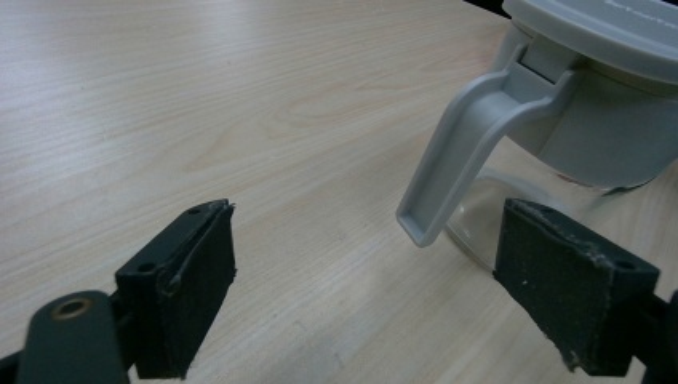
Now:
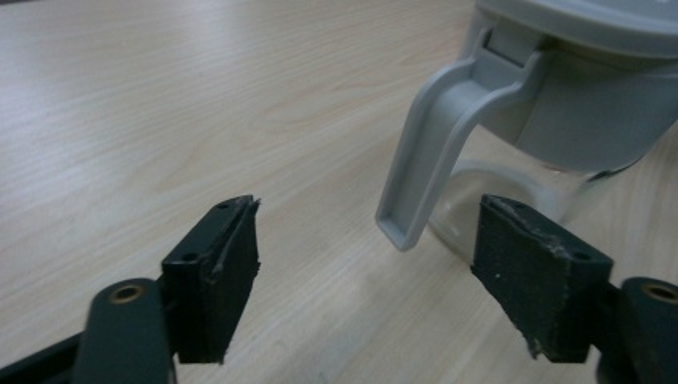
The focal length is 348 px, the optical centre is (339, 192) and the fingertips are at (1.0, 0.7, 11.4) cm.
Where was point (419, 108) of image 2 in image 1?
[452, 113]
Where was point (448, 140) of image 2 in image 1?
[478, 145]
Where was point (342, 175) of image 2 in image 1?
[363, 171]
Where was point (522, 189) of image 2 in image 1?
[535, 198]
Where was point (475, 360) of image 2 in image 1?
[481, 355]
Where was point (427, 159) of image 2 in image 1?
[454, 160]
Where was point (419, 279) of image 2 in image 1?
[432, 275]
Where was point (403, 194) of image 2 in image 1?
[427, 192]
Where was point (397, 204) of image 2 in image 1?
[418, 202]
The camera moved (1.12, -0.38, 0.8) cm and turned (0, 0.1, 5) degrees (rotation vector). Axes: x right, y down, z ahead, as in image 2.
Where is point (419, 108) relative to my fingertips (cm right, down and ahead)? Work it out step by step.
In image 1: (452, 113)
Lens distortion: small
Without the rotation = (452, 113) rotated by (0, -0.1, -5) degrees = (444, 104)
Disparity in x = 444 - 419 = 25 px
Pixels from centre = 444 - 339 = 105 px
Depth = (focal length * move right - pixels from centre * move ahead) / disparity = (348 * 1.12 - 105 * 0.8) / 25 = (389.76 - 84) / 25 = 305.76 / 25 = 12.2 cm
Right of the camera = (x - centre x) * depth / focal length = (419 - 339) * 12.2 / 348 = 2.8 cm
Down from the camera = (y - centre y) * depth / focal length = (108 - 192) * 12.2 / 348 = -2.9 cm
From the fingertips = (right, down, depth) - fingertips = (2.8, -2.9, 12.2) - (1.0, 0.7, 11.4) = (1.8, -3.6, 0.8) cm
Between the fingers? no
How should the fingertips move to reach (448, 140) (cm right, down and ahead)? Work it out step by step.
In image 1: (478, 145)
Lens distortion: small
Without the rotation = (478, 145) rotated by (0, -0.1, -5) degrees = (473, 133)
Disparity in x = 473 - 448 = 25 px
Pixels from centre = 473 - 339 = 134 px
Depth = (focal length * move right - pixels from centre * move ahead) / disparity = (348 * 1.12 - 134 * 0.8) / 25 = (389.76 - 107.2) / 25 = 282.56 / 25 = 11.3 cm
Right of the camera = (x - centre x) * depth / focal length = (448 - 339) * 11.3 / 348 = 3.5 cm
Down from the camera = (y - centre y) * depth / focal length = (140 - 192) * 11.3 / 348 = -1.7 cm
From the fingertips = (right, down, depth) - fingertips = (3.5, -1.7, 11.3) - (1.0, 0.7, 11.4) = (2.5, -2.4, -0.1) cm
Between the fingers? no
